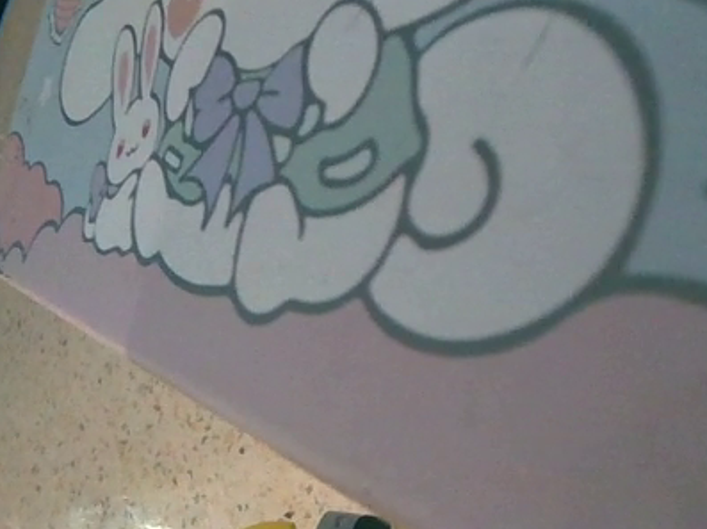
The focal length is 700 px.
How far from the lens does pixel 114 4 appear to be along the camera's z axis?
0.100 meters

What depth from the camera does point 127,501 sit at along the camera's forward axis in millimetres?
220

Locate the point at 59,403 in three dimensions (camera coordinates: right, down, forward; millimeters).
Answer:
(-121, 57, 282)

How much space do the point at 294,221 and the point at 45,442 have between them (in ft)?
0.898

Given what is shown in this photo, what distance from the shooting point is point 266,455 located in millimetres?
172

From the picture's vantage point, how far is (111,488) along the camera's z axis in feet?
0.755

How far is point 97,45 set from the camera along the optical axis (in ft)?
0.332

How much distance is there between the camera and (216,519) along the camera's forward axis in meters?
0.181

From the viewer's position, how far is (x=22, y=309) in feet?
1.142

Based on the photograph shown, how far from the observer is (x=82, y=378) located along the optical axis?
0.269 m

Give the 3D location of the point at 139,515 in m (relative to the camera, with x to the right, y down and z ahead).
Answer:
(-0.066, 0.078, 0.211)

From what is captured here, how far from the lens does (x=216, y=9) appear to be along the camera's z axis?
0.242 feet

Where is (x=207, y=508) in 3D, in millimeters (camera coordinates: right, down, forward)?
(-40, 66, 185)
